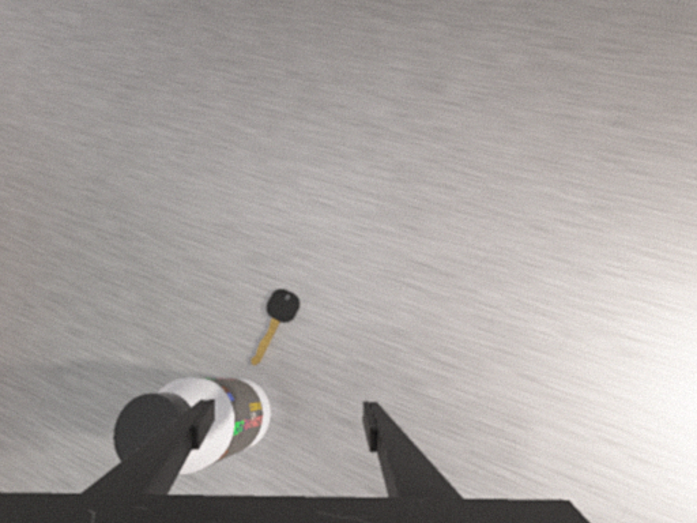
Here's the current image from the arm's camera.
* **3D distance between the key at x=278, y=315 and the bottle at x=226, y=433:** 9.4 centimeters
* **depth at the key at x=278, y=315:** 28.6 centimeters
* **the bottle at x=226, y=433 depth (from camera):** 20.5 centimeters
* **the spot at x=343, y=105 distance from lens:** 32.5 centimeters
* **nearer of the spot at x=677, y=153 and the spot at x=302, y=89:** the spot at x=677, y=153
* **the spot at x=660, y=362 z-depth:** 25.9 centimeters
* **camera depth of the spot at x=387, y=322:** 28.1 centimeters
